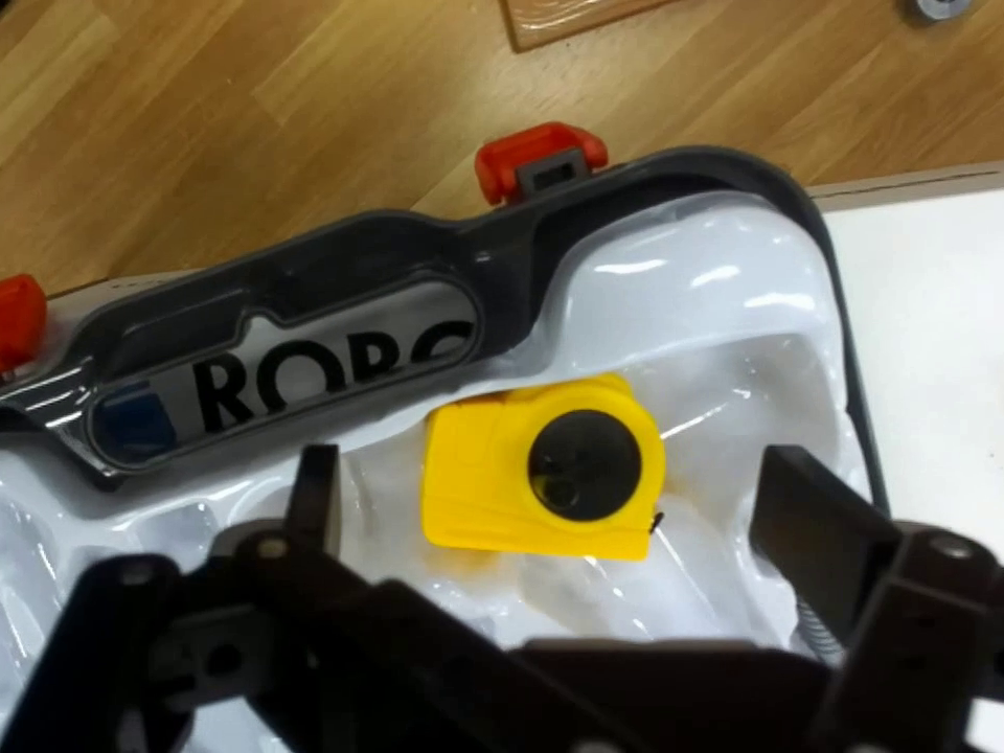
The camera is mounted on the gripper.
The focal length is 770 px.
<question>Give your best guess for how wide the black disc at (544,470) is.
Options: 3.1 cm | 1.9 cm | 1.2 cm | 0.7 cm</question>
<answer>3.1 cm</answer>
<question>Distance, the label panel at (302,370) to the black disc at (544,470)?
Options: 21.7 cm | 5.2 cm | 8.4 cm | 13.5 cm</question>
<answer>8.4 cm</answer>
